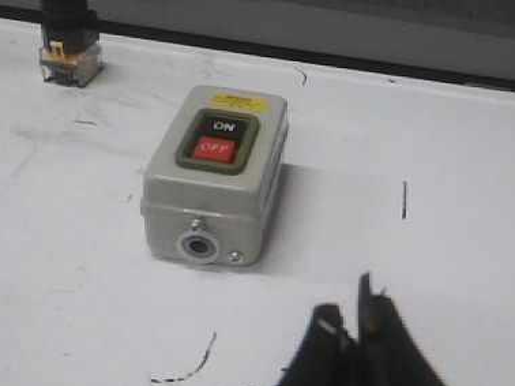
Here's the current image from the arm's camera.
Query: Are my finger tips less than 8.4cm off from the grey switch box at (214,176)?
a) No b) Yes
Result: a
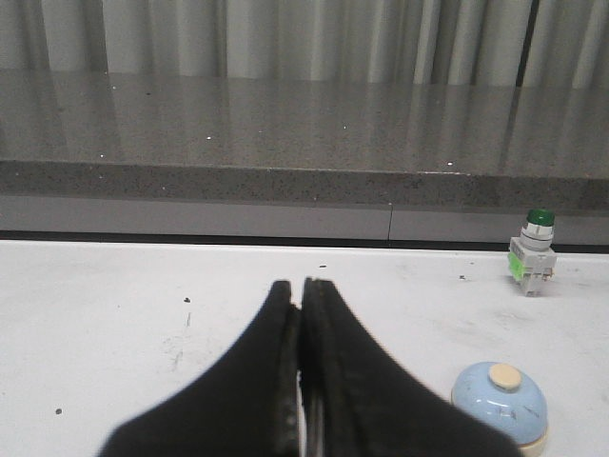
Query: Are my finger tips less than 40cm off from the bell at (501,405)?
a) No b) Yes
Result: b
